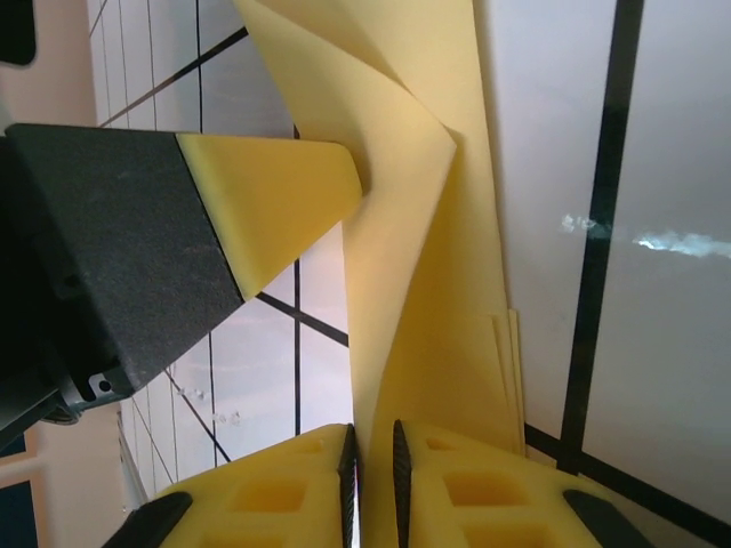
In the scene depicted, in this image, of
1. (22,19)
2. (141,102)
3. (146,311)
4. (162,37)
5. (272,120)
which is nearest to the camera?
(146,311)

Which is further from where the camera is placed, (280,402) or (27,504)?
(27,504)

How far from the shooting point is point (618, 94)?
6.6 centimetres

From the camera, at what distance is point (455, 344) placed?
0.094 m

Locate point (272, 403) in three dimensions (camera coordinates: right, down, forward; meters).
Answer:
(-0.038, 0.051, 0.183)

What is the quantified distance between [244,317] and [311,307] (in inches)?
2.43

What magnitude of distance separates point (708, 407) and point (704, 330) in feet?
0.034

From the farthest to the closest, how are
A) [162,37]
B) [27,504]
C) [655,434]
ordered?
[27,504], [162,37], [655,434]

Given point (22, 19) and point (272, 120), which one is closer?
point (22, 19)

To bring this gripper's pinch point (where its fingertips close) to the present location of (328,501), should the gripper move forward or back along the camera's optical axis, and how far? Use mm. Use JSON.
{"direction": "back", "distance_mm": 31}

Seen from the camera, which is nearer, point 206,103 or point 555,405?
point 555,405

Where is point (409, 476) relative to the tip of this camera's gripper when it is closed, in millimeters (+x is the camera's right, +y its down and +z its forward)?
(5, -4, -23)

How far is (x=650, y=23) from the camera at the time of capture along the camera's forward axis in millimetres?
62

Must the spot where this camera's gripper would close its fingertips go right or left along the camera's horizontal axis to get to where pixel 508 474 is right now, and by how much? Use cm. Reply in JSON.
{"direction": "right", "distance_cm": 2.0}

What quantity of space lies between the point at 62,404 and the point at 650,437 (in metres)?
0.118

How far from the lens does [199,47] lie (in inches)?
8.35

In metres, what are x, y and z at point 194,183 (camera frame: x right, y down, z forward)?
(-0.032, -0.018, 0.084)

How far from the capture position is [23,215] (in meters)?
0.090

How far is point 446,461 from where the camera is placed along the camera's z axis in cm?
7.2

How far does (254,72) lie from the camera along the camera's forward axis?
0.544ft

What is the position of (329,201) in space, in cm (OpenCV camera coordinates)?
(-0.8, -1.7, 10.1)

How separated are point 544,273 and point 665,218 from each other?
0.068 ft

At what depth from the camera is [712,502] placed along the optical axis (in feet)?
0.201

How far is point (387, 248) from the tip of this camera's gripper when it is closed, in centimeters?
4.3

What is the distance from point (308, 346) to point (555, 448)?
0.296ft

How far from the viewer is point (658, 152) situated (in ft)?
0.205
